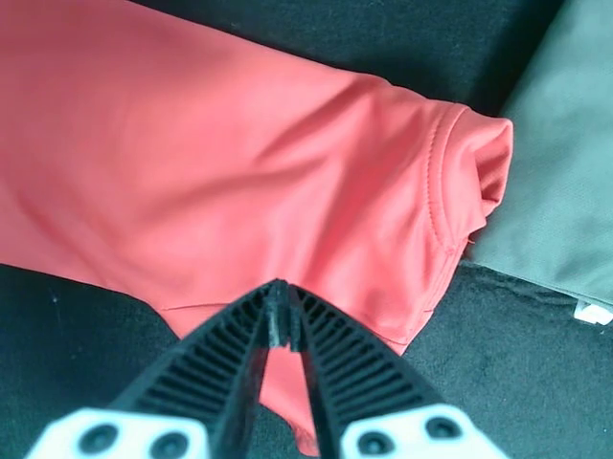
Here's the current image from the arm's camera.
<question>Pixel (147, 308) and pixel (574, 263): which of them is farther from the lens? Tell me briefly.</question>
<answer>Between pixel (574, 263) and pixel (147, 308), the one that lies farther from the camera is pixel (147, 308).</answer>
<question>Pixel (506, 186) and pixel (455, 401): which of them is farther from the lens? Tell me briefly.</question>
<answer>Between pixel (455, 401) and pixel (506, 186), the one that lies farther from the camera is pixel (455, 401).</answer>
<question>How far is pixel (506, 186) away from pixel (397, 325)? Tell me briefly.</question>
<answer>Taking depth into account, pixel (506, 186) and pixel (397, 325) are 8.8 centimetres apart.</answer>
<question>How far does pixel (397, 325) lie from the point of view of this shot? Tell me briefly.</question>
<answer>In this image, the depth of pixel (397, 325) is roughly 22.3 centimetres.</answer>
